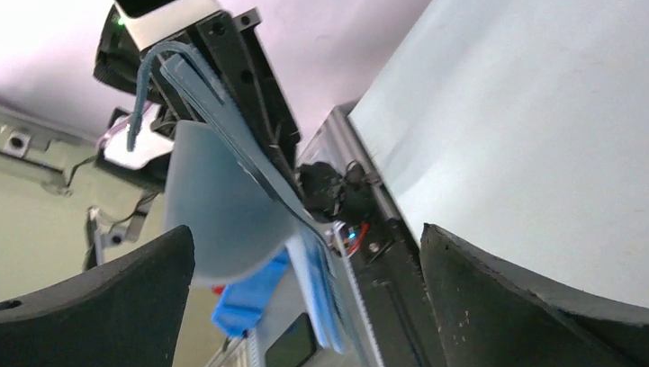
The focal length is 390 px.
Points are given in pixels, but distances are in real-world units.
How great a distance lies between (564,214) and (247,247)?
0.365 metres

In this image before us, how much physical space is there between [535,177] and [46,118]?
894 mm

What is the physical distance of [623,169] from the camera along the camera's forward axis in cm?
38.5

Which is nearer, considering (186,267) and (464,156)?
(186,267)

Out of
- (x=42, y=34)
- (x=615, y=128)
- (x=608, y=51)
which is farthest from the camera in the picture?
(x=42, y=34)

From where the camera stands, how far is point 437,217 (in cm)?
55.9

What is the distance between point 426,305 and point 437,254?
43.1 cm

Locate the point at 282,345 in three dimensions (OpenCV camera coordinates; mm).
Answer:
(-85, 322, 761)

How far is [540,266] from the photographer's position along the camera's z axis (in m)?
0.420

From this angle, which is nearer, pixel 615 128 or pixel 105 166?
pixel 615 128

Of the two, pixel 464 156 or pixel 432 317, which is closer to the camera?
pixel 432 317

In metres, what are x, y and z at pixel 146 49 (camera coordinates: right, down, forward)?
(-0.110, -0.082, 0.233)

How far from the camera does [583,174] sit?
414mm

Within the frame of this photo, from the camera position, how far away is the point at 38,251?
1137mm

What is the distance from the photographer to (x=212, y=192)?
20.1 centimetres

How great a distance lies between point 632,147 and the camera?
1.263 feet

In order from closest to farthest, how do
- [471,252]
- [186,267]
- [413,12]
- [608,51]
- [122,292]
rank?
1. [122,292]
2. [471,252]
3. [186,267]
4. [608,51]
5. [413,12]

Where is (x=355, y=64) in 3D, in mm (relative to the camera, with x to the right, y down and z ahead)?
(66, -260, 851)

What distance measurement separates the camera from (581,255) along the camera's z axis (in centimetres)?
39.2

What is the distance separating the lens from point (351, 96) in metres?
0.903

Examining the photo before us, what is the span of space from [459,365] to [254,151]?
14.6 cm

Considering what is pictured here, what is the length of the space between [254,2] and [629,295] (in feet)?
2.303

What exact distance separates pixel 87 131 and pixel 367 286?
2.214 ft
